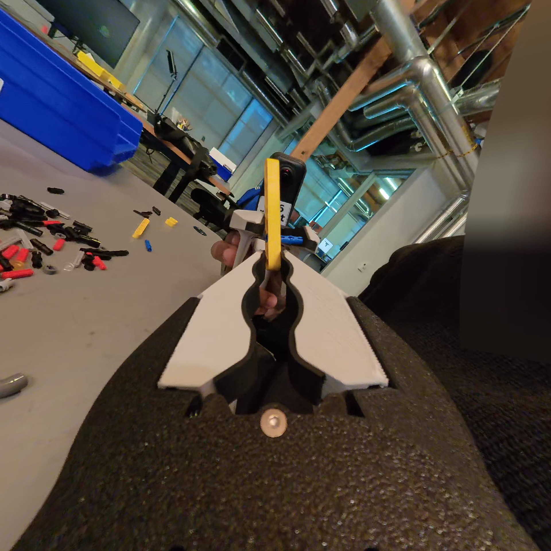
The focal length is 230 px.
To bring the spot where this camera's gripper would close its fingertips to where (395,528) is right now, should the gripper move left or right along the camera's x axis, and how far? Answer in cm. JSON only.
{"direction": "right", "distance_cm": 2.0}

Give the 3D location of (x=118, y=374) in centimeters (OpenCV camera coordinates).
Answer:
(-4.5, 2.8, 6.6)

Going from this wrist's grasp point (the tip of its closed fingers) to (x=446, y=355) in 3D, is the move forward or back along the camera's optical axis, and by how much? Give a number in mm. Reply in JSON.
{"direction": "forward", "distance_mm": 50}

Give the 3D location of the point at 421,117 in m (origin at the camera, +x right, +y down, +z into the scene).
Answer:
(1.450, -1.567, 2.297)

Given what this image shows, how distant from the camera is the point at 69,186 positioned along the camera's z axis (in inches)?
11.57

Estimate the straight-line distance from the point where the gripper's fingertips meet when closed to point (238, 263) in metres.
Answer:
0.048

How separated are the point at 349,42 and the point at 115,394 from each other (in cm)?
331.1

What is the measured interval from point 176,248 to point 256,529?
1.228 ft

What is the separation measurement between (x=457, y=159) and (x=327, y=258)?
2.768m

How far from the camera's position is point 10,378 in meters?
0.107

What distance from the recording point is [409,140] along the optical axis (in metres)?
3.196

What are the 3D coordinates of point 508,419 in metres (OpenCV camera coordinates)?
(0.143, 0.088, 0.142)

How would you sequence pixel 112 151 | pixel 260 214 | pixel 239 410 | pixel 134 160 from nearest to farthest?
1. pixel 260 214
2. pixel 239 410
3. pixel 112 151
4. pixel 134 160

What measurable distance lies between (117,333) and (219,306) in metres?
0.131

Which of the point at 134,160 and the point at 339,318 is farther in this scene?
the point at 134,160

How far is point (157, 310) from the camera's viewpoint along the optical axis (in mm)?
224

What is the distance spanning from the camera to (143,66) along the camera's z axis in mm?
4871

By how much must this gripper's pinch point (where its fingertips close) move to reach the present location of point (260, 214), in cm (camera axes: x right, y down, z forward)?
(-1.1, -2.8, 0.7)

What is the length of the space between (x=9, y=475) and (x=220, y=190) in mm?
1653

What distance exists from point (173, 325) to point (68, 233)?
21.4cm

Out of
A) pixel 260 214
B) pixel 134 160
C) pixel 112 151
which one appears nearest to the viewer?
pixel 260 214

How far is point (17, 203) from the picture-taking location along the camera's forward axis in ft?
0.648

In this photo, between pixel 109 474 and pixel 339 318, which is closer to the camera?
pixel 109 474

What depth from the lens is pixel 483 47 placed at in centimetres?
227.8

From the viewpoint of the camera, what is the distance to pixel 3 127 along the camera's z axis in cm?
29.8

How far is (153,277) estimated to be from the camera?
0.861 ft

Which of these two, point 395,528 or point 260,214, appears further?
point 260,214
